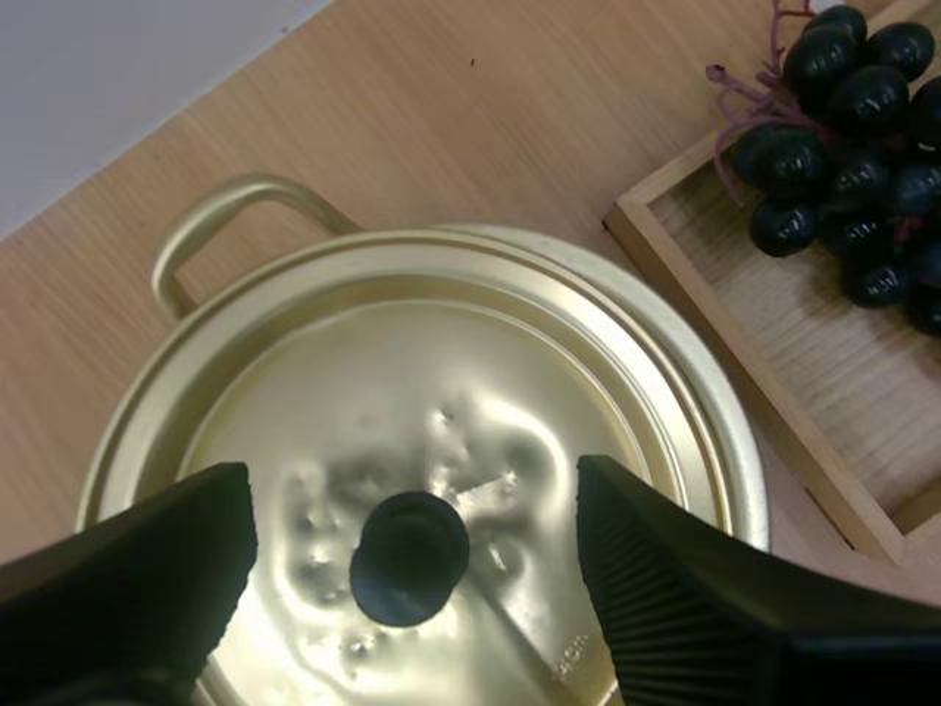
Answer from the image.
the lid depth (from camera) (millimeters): 158
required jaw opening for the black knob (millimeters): 25
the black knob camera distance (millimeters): 125
